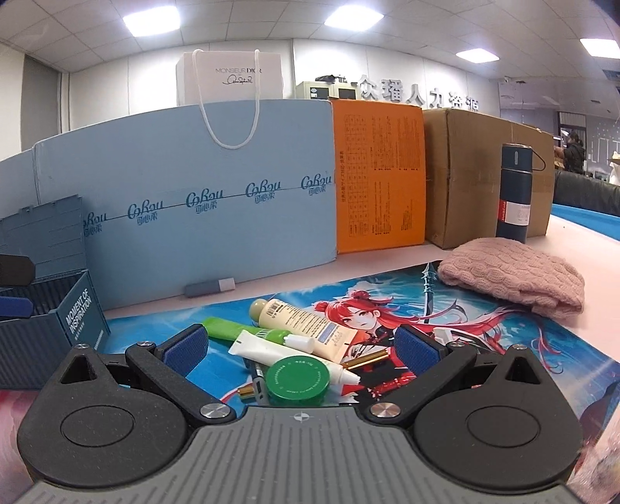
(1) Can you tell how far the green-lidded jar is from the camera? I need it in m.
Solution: ~0.20m
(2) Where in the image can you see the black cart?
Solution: no black cart in view
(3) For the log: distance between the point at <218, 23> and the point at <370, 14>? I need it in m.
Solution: ~1.82m
